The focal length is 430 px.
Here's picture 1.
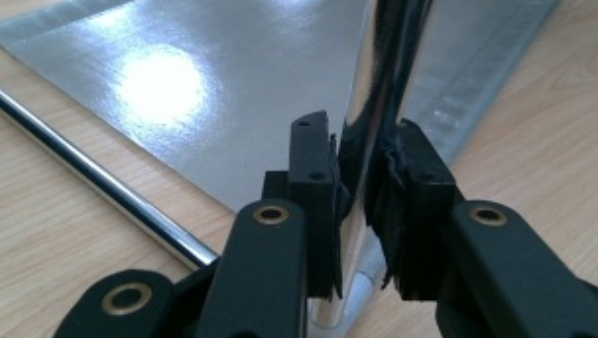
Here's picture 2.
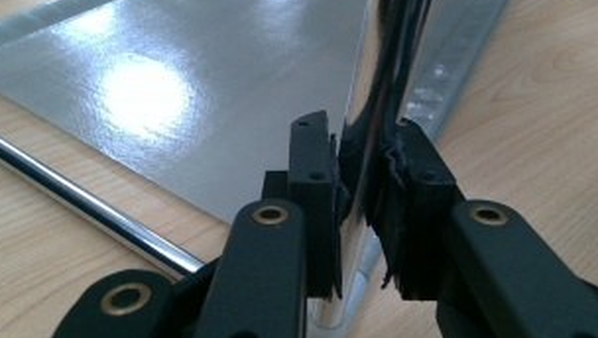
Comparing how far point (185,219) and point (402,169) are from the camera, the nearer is point (402,169).
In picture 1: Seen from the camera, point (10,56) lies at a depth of 0.251 m.
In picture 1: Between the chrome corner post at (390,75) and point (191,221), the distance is 0.122 m.
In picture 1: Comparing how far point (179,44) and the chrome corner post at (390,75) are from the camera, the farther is point (179,44).
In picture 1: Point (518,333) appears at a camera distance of 0.052 m.
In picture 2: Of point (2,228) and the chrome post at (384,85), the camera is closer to the chrome post at (384,85).
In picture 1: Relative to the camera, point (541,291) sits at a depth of 0.057 m.
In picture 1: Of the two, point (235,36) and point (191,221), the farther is point (235,36).
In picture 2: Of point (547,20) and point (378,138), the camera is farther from point (547,20).
